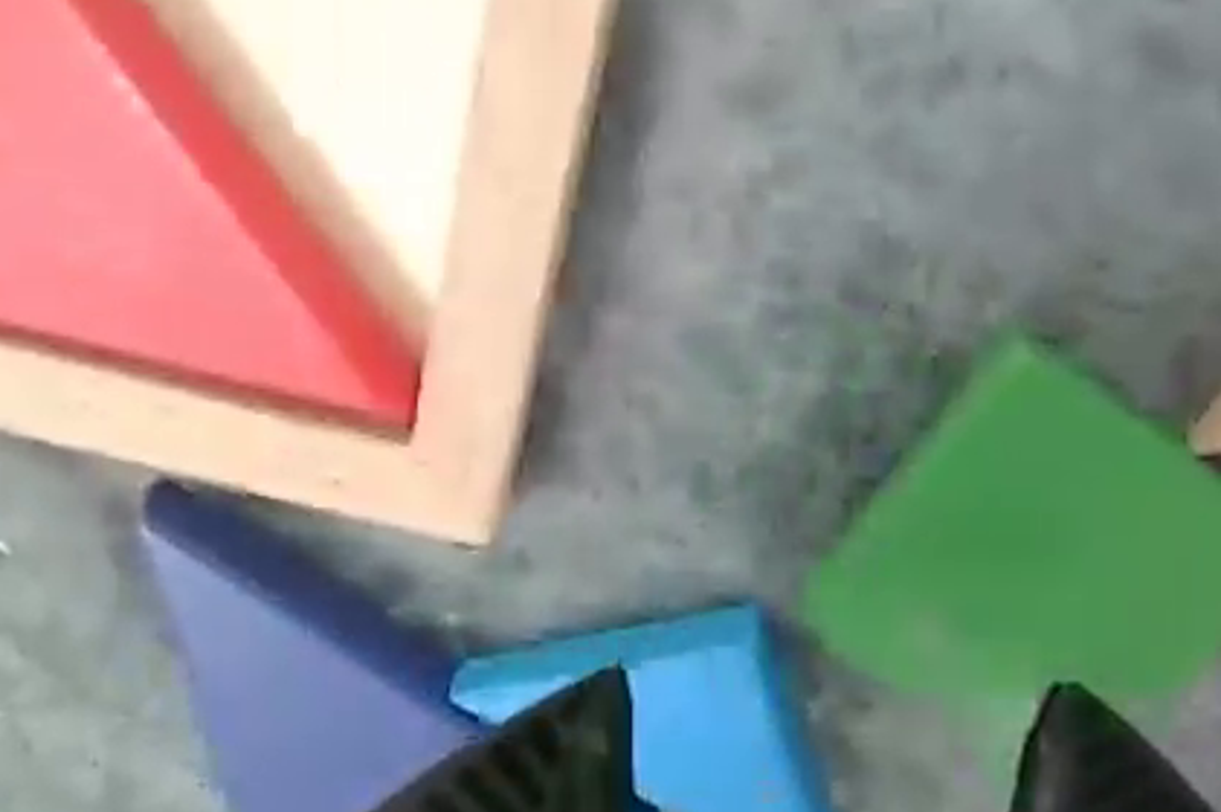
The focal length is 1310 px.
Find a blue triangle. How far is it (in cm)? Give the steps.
Pixel: (326, 711)
Edge pixels: (192, 694), (404, 632)
Size in the image = √((404 - 192)² + (694 - 632)²) = 221 px
True size ≈ 2.4 cm
Depth = focal length · true size / size in the image = 1310 · 2.4 / 221 = 14.2 cm
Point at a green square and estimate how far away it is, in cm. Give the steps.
Pixel: (1048, 543)
Edge pixels: (905, 464), (1183, 687)
Size in the image = √((1183 - 905)² + (687 - 464)²) = 356 px
True size ≈ 3.7 cm
Depth = focal length · true size / size in the image = 1310 · 3.7 / 356 = 13.6 cm
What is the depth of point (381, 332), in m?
0.126
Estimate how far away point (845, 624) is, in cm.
13.5
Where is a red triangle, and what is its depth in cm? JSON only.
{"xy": [10, 160], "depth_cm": 11.4}
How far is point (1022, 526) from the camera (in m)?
0.127
